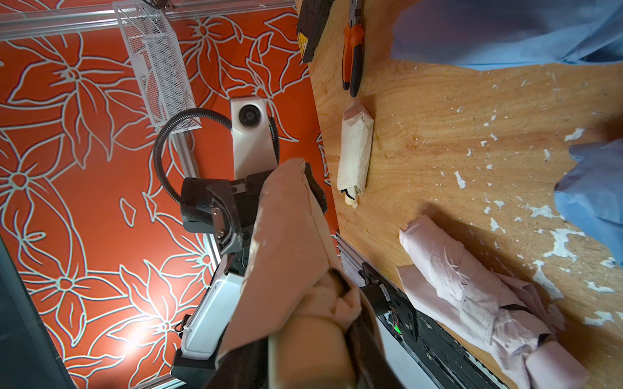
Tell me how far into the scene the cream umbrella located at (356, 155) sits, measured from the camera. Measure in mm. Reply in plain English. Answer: Roughly 411 millimetres from the viewpoint.
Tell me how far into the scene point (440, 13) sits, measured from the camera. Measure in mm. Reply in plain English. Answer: Roughly 191 millimetres from the viewpoint.
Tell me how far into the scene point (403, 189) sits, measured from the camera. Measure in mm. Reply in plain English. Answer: Roughly 359 millimetres from the viewpoint.
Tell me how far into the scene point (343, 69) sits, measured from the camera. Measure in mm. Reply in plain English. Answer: Roughly 421 millimetres from the viewpoint.
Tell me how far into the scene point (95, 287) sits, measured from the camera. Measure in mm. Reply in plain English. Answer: Roughly 653 millimetres from the viewpoint.
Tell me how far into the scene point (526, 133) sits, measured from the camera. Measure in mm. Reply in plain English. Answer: Roughly 181 millimetres from the viewpoint.
